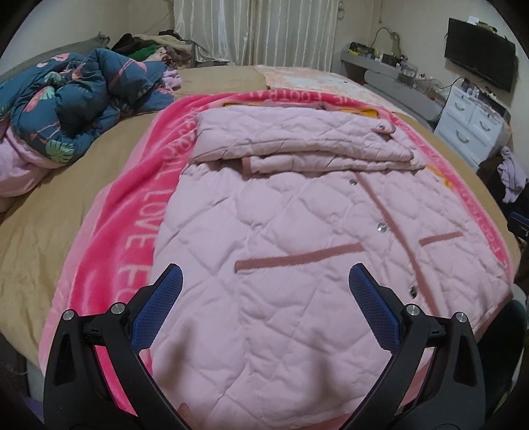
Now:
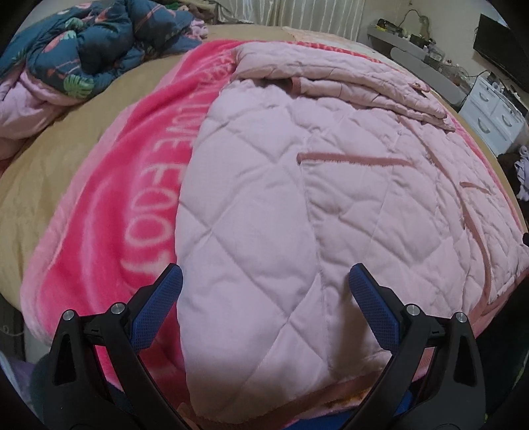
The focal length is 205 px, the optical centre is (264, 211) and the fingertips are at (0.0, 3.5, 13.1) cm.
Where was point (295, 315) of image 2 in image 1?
[229, 391]
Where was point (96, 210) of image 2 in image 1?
[89, 301]
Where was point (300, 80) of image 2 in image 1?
[250, 161]
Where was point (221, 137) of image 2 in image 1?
[172, 249]
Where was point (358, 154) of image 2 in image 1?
[294, 252]
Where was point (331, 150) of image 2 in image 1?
[267, 252]
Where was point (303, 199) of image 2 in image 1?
[236, 307]
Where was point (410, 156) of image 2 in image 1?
[357, 234]
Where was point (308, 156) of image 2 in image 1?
[243, 265]
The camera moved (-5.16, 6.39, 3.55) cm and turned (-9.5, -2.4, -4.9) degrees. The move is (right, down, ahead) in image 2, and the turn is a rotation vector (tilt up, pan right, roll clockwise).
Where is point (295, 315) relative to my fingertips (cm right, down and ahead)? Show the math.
In image 1: (229, 391)
Lens distortion: too large to triangulate
Estimated depth ≈ 10.0 cm
Right of the camera ≈ 1.7 cm
Down from the camera ≈ 5.7 cm
From the fingertips = (right, down, depth) − fingertips = (1.7, 5.7, 10.0) − (0.0, 3.5, 13.1) = (1.7, 2.2, -3.1) cm
Between the fingers? maybe
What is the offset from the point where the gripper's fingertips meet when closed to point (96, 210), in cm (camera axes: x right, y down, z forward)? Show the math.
In image 1: (89, 301)
Lens distortion: too large to triangulate
Estimated depth ≈ 15.3 cm
Right of the camera ≈ -16.8 cm
Down from the camera ≈ -0.1 cm
From the fingertips = (right, down, depth) − fingertips = (-16.8, -0.1, 15.3) − (0.0, 3.5, 13.1) = (-16.8, -3.6, 2.2) cm
Between the fingers? no
